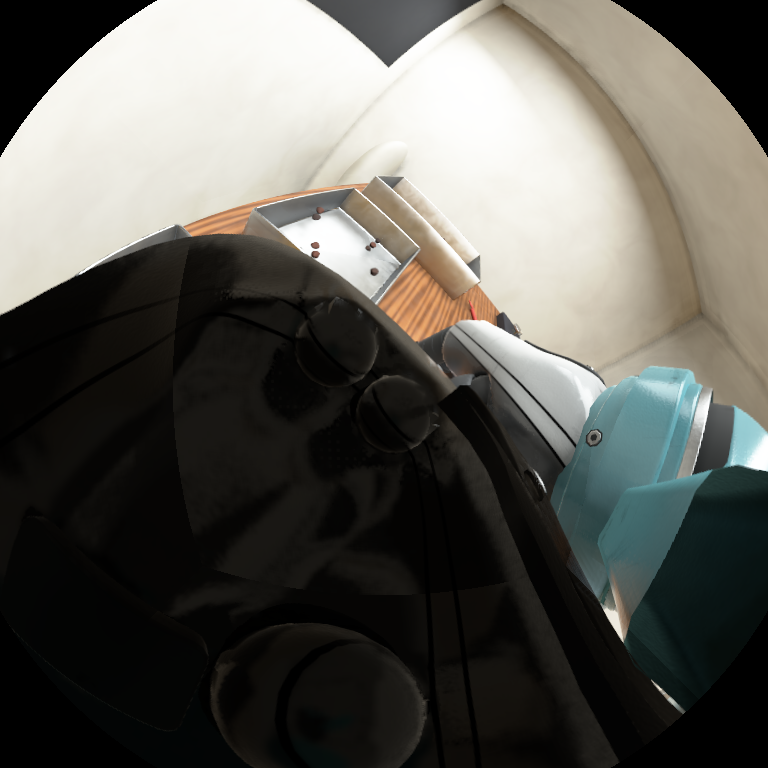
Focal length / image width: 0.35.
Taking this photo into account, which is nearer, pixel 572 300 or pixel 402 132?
pixel 402 132

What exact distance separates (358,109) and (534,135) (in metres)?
1.301

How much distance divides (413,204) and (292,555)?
1326 millimetres

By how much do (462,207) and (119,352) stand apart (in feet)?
7.405

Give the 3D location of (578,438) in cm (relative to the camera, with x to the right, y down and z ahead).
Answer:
(4.3, 1.2, 4.8)

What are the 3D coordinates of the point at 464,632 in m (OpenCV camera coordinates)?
(0.010, 0.031, 0.022)

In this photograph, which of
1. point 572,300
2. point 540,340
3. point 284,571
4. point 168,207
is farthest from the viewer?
point 540,340

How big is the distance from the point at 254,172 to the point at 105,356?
192.7 cm

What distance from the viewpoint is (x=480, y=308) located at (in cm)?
113.7

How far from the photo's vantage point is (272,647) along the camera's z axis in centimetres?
1.5

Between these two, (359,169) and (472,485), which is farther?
(359,169)

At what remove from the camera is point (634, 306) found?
5.263 feet

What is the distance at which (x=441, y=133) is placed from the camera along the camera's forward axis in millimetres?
1331

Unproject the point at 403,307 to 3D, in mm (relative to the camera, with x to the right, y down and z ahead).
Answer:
(51, -199, 680)

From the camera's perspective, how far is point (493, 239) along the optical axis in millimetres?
1797

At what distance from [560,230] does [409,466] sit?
234.0cm

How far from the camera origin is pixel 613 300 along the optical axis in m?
1.677

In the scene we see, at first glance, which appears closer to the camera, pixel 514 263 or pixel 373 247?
pixel 373 247

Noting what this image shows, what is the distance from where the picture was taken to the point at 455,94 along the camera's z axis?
3.486ft

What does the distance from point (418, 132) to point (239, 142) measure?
4.255 feet

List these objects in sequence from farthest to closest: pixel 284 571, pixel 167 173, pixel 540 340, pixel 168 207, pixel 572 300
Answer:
pixel 540 340
pixel 572 300
pixel 168 207
pixel 167 173
pixel 284 571

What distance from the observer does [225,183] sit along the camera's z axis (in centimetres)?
105.1

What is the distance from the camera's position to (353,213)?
2.267 ft
